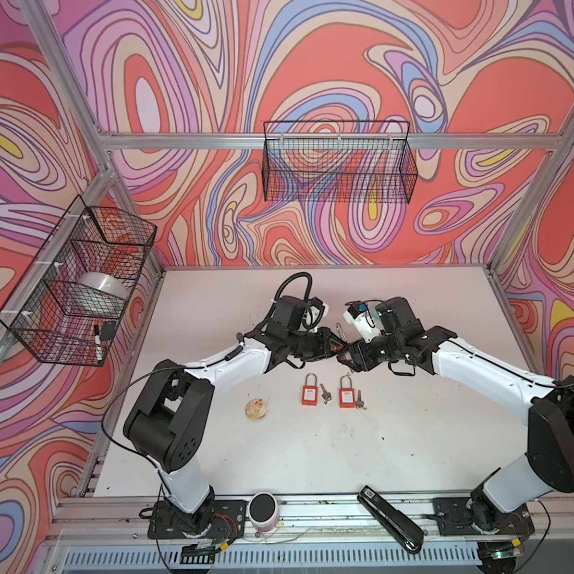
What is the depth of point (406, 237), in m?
1.20
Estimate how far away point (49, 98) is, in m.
0.77
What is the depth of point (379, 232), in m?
1.19
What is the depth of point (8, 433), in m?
0.65
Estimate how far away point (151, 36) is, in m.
0.77
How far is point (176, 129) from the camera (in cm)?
91.8
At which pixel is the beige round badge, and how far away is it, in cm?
(255, 409), 89.9 cm
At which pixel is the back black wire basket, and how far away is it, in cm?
(340, 161), 99.8 cm
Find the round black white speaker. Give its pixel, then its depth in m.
(263, 507), 0.713 m
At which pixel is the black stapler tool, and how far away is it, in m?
(409, 536), 0.675 m
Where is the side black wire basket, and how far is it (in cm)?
(72, 303), 73.3 cm
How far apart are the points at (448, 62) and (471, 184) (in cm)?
35.3
